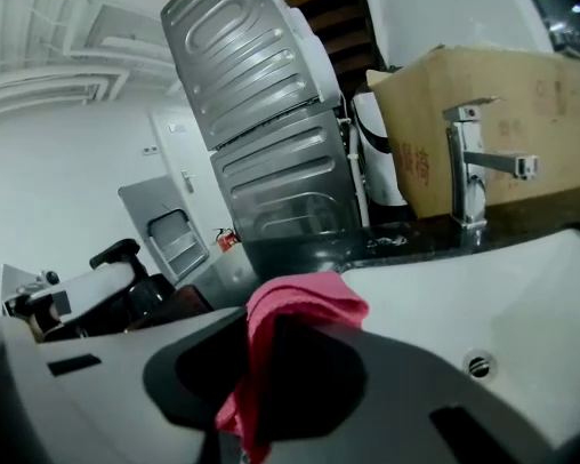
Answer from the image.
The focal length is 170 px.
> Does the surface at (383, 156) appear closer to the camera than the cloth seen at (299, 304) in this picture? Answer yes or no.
no
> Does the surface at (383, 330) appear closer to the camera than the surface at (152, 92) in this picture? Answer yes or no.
yes
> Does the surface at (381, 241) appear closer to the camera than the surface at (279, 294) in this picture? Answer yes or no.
no
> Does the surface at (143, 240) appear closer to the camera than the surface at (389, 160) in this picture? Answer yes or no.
no
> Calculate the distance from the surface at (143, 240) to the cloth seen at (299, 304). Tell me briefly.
Estimated: 1835 millimeters.
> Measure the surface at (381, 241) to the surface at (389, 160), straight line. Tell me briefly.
Looks like 947 millimeters.
